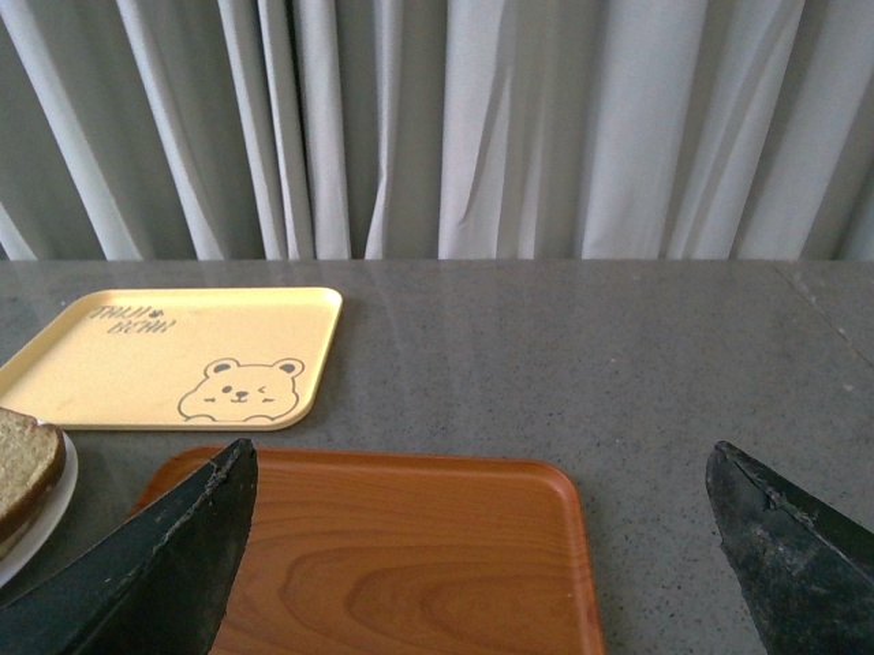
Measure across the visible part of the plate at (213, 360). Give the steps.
Real size ≈ 30.7 cm
Edges: (11, 359), (324, 359)
Size in pixels = 324 − 11 = 313 px
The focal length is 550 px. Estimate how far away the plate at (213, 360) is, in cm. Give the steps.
Distance = focal length × real size ÷ size in pixels = 550 × 30.7 ÷ 313 = 53.9 cm
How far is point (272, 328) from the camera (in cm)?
57.8
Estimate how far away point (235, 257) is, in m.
0.73
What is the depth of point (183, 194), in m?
0.66
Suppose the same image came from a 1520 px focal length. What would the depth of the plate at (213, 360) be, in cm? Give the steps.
Distance = focal length × real size ÷ size in pixels = 1520 × 30.7 ÷ 313 = 149.1 cm
